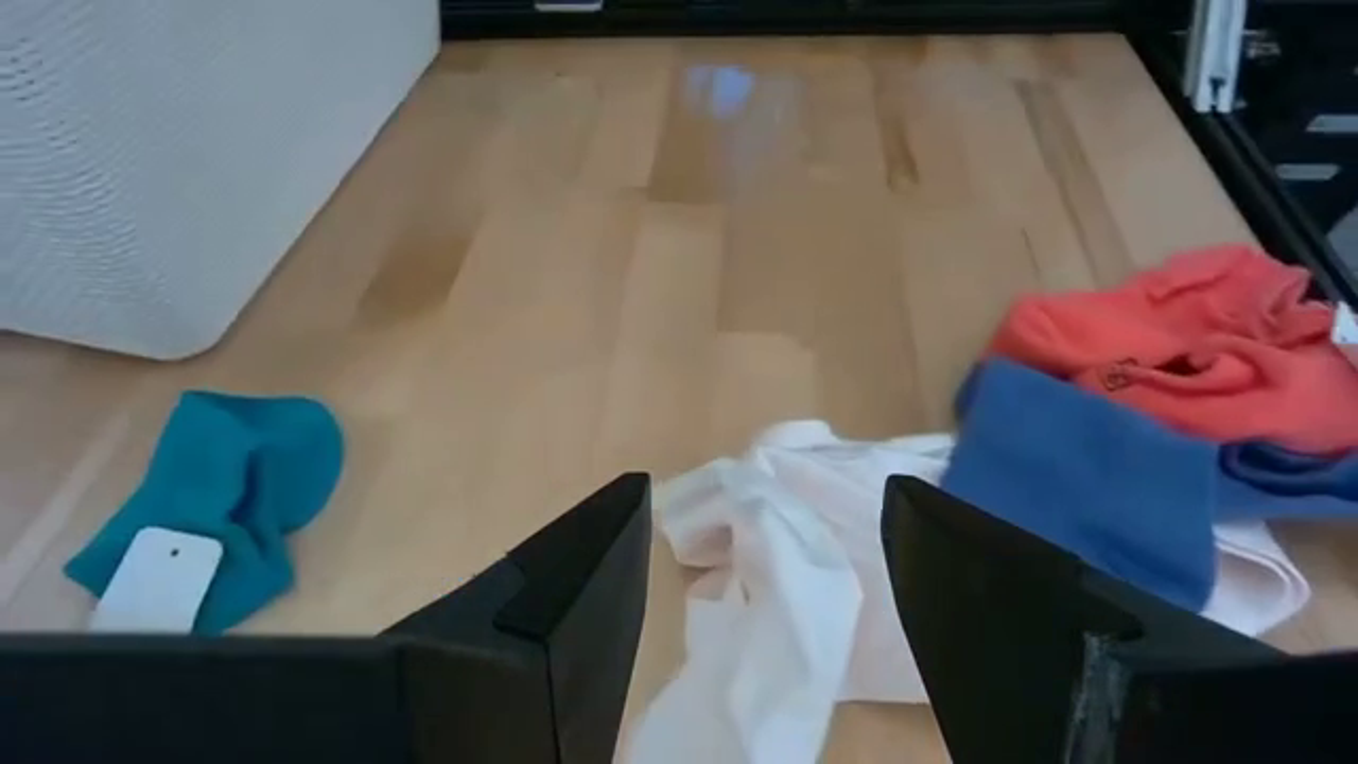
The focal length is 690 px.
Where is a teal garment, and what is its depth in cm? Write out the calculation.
Position in the image: (242, 476)
Edge pixels: (151, 460), (288, 553)
Size in pixels = √((288 − 151)² + (553 − 460)²) = 166 px
Physical size ≈ 6.4 cm
Distance from the camera = focal length × physical size ÷ size in pixels = 690 × 6.4 ÷ 166 = 26.6 cm
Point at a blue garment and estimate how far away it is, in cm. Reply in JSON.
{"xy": [1068, 465], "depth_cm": 23.6}
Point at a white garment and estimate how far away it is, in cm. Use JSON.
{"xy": [771, 516], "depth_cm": 21.2}
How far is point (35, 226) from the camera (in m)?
0.253
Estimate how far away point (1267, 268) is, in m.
0.307
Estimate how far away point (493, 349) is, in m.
0.330
